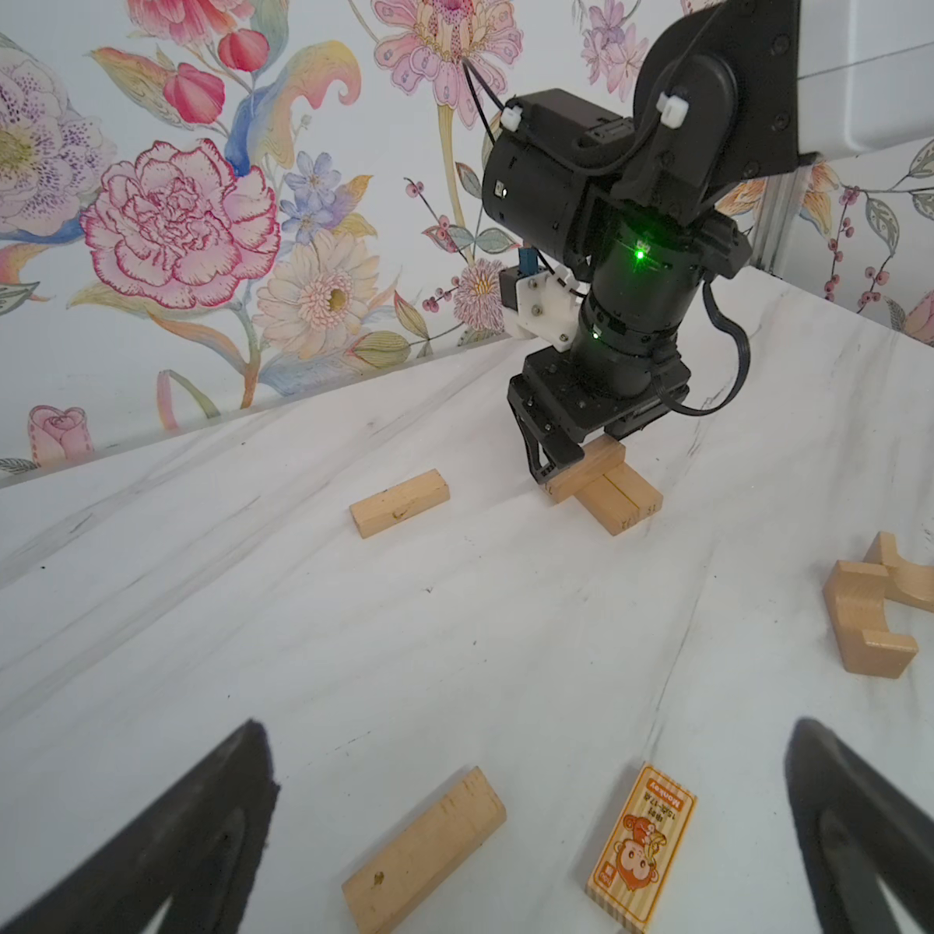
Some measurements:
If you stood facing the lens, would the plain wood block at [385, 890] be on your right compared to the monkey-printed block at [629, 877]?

yes

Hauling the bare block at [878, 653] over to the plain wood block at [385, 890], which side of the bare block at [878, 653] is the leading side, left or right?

left

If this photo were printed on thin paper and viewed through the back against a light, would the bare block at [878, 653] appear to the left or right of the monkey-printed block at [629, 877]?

left

